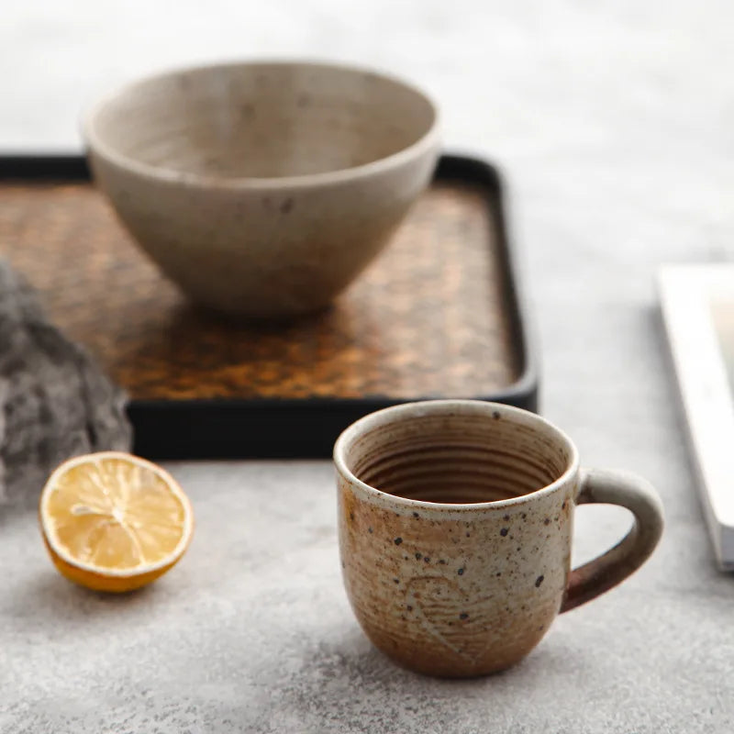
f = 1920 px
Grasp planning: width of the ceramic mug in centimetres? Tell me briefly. In reality, the ceramic mug is 9.8 centimetres wide.
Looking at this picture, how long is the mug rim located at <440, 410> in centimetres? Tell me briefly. From one end to the other, the mug rim located at <440, 410> is roughly 7.6 centimetres.
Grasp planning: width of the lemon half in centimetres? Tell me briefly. Side to side, the width of the lemon half is about 5.1 centimetres.
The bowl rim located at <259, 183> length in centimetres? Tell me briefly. At full length, the bowl rim located at <259, 183> measures close to 13.8 centimetres.
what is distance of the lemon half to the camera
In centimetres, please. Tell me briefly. The lemon half appears at a camera distance of 64.0 centimetres.
